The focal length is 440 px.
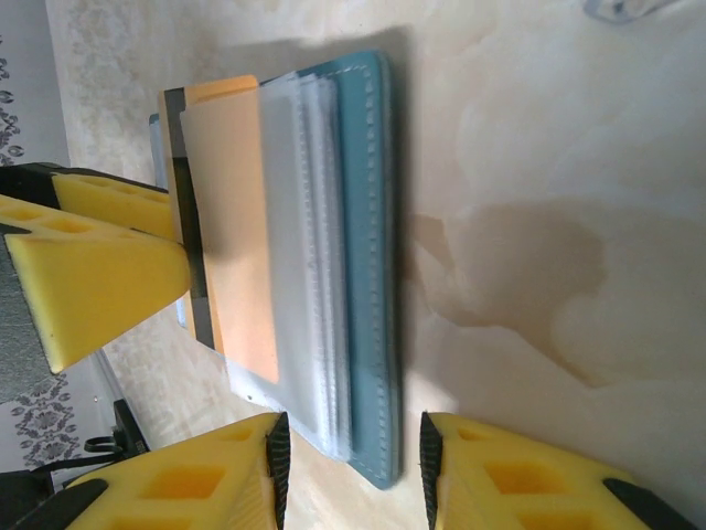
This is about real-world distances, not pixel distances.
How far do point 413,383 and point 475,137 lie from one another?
0.186 ft

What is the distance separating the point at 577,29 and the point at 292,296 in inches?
3.17

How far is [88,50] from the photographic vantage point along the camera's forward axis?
301mm

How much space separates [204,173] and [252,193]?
0.078 feet

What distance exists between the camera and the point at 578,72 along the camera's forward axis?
0.206 ft

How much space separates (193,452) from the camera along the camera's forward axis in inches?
2.83

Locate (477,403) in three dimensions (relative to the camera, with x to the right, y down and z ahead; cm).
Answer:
(2.5, 2.7, 8.8)

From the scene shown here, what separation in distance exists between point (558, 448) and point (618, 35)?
66 millimetres

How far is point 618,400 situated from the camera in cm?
6.6

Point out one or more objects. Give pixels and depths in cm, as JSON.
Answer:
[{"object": "card holder", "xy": [370, 221], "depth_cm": 9.1}]

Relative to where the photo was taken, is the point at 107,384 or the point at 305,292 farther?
the point at 107,384

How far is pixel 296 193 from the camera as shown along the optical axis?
100 mm

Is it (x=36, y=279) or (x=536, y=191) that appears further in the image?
(x=36, y=279)

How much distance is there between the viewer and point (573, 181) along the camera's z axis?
66 millimetres

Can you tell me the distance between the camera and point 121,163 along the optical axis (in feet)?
0.937

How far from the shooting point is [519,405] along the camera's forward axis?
8.1 cm

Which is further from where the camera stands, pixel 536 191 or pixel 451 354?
pixel 451 354

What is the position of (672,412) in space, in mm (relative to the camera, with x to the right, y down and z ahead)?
(45, 20, 61)
